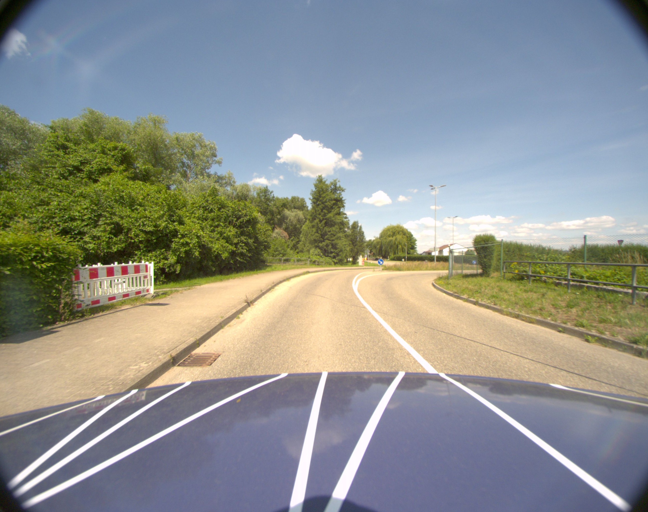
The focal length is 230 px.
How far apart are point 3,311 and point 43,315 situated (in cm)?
62

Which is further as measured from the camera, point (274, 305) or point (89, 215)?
point (89, 215)

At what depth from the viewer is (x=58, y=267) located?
4522mm

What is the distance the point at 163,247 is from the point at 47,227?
389cm

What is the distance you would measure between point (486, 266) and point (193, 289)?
15.2 m

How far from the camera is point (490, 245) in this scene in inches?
501

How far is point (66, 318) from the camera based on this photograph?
454 centimetres

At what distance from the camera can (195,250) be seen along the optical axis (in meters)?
11.8

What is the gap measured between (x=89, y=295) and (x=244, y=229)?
1018cm

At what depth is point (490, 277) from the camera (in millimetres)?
12737

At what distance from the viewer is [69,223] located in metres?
9.40

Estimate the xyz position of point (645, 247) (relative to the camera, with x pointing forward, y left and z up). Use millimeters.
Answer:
(18291, -25735, 912)

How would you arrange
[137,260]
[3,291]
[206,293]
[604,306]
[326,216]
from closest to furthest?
[3,291]
[604,306]
[206,293]
[137,260]
[326,216]

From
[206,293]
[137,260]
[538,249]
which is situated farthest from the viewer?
[538,249]

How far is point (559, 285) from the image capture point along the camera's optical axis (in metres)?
8.28

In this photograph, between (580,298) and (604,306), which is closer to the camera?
(604,306)

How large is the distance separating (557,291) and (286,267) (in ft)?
72.2

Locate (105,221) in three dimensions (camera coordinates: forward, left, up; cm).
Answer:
(952, 918, 156)

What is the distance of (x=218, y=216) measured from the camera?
1518 centimetres

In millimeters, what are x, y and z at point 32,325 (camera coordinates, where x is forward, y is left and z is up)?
(4095, 5277, -1207)

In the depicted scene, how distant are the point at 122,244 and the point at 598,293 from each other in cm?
1717

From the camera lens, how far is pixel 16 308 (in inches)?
151

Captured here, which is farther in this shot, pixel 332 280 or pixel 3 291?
pixel 332 280
